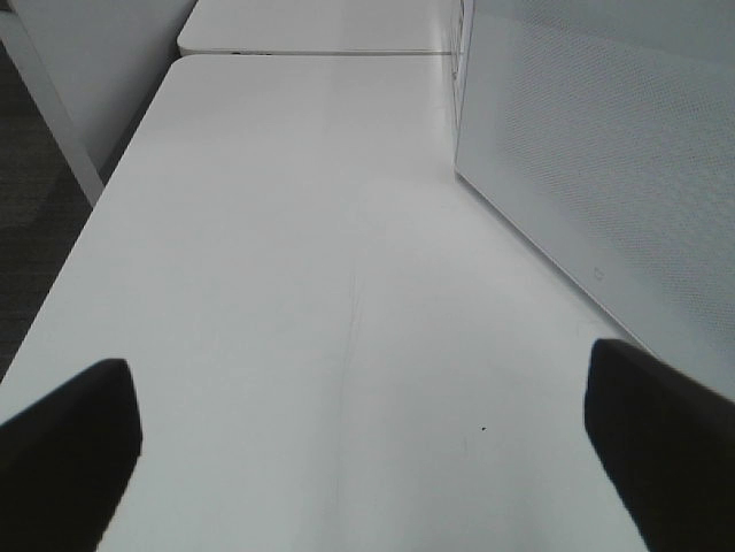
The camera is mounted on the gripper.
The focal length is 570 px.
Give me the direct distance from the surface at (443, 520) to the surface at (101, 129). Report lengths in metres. 0.519 metres or so.
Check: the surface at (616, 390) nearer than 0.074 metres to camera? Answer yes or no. No.
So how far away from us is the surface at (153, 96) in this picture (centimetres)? Roughly 71.8 centimetres from the viewpoint.
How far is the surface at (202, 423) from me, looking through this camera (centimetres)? That's 39.3 centimetres.
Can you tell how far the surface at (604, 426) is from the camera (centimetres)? Depth: 11.5 centimetres.
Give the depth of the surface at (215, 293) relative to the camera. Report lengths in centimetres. The depth is 47.0 centimetres.
